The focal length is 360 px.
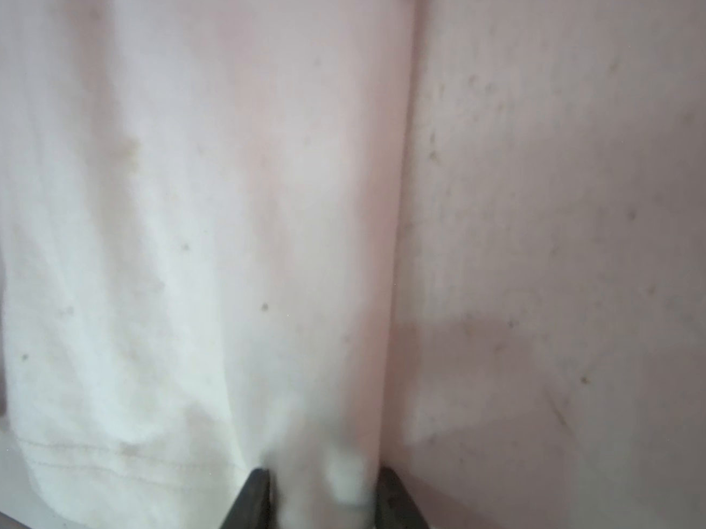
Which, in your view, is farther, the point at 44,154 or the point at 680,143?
the point at 44,154

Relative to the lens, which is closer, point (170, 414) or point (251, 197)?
point (251, 197)

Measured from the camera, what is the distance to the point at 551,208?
69 mm

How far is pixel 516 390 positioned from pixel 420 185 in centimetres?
4.5

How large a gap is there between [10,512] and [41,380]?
0.175 metres

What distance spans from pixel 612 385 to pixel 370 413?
4.8 centimetres

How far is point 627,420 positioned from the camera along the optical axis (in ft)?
0.239

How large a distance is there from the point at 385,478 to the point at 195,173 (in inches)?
3.10

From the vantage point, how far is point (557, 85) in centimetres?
6.4

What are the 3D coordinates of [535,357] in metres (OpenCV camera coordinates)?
(0.036, 0.018, 0.076)

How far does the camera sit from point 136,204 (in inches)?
3.19

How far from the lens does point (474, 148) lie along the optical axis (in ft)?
0.229

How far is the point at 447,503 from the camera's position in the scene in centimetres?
9.0

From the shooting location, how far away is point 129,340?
93mm

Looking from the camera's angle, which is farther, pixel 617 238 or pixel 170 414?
pixel 170 414

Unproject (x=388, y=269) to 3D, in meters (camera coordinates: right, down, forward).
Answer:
(0.007, 0.001, 0.079)

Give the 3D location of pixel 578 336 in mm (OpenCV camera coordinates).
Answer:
(42, 13, 72)

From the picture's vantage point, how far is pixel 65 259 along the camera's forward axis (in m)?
0.090

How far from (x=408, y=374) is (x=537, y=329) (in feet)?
0.094

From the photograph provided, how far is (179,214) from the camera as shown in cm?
7.9
